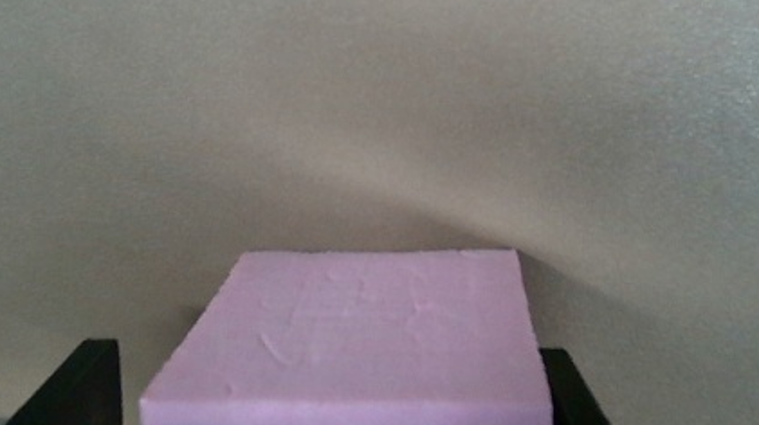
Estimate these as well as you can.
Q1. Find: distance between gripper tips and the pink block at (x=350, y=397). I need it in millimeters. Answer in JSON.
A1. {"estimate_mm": 65}

